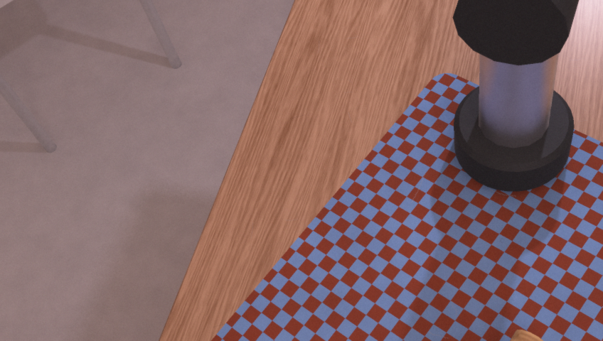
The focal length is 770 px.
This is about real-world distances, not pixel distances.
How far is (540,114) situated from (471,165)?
0.214 ft

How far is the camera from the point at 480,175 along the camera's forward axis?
56.9 centimetres

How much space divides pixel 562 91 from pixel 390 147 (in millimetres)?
144

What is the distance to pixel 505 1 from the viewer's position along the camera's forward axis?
42.3cm

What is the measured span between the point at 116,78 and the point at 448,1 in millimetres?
1472

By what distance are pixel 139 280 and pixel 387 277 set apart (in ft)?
3.975

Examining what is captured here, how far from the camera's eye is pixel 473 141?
22.10 inches

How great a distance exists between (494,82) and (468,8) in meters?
0.080

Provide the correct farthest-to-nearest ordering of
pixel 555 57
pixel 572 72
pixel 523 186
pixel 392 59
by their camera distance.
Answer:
pixel 392 59 → pixel 572 72 → pixel 523 186 → pixel 555 57

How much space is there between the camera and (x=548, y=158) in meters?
0.545

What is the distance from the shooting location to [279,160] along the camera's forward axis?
0.627 metres

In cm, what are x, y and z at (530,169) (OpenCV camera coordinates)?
(16.2, -0.1, 54.5)

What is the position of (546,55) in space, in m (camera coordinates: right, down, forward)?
(0.141, -0.066, 0.446)

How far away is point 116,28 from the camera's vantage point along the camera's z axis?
212.7 cm

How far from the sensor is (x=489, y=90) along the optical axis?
514 millimetres

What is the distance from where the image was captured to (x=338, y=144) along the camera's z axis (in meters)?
0.625

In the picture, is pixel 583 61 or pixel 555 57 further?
pixel 583 61

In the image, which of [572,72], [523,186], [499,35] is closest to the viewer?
[499,35]

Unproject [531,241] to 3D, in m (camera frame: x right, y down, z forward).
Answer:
(0.163, 0.050, 0.549)

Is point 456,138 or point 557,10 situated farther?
point 456,138

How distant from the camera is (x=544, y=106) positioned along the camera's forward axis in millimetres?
522

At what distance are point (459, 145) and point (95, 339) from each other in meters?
1.245
